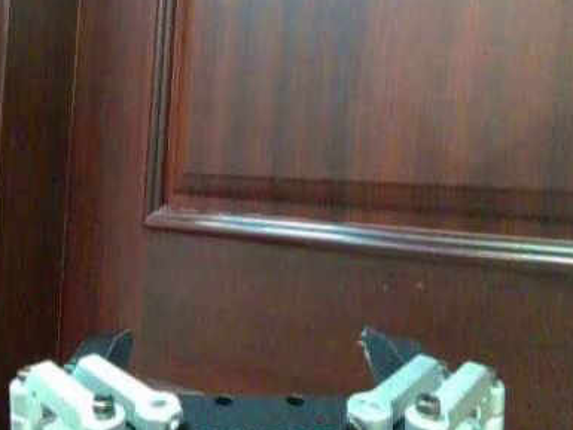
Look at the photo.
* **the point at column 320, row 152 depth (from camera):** 45.4 cm.
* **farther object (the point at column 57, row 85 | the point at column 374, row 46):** The point at column 57, row 85.
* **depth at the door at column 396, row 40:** 43.4 cm.
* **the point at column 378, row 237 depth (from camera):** 43.4 cm.
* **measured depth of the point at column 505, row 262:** 40.0 cm.
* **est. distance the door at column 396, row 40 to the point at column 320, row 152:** 9.8 cm.
